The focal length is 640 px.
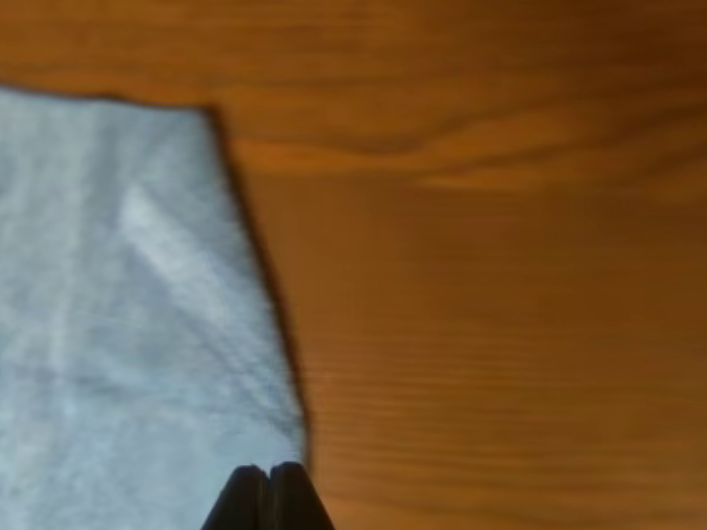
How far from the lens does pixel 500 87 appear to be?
13.12 inches

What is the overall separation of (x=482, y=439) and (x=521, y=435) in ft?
0.063

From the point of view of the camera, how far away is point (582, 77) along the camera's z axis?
1.102ft

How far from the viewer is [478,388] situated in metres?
0.329

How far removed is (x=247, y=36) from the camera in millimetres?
327

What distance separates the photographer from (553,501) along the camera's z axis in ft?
1.081

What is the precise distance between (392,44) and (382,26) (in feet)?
0.034

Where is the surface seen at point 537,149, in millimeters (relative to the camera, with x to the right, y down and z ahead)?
(90, -57, 334)

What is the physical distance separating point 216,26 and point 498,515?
0.288m

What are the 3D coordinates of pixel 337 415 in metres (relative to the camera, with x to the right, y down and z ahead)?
(-0.009, 0.077, 0.324)

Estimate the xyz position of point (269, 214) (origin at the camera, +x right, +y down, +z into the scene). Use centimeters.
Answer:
(-4.4, -2.6, 32.5)

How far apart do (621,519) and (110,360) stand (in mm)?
269

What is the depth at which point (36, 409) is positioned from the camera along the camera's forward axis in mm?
313

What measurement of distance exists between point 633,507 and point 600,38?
0.766 ft

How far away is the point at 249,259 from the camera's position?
320 millimetres

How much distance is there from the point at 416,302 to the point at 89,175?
18.1 centimetres

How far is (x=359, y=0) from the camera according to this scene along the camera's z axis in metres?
0.330

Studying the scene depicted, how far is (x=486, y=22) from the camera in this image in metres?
0.334
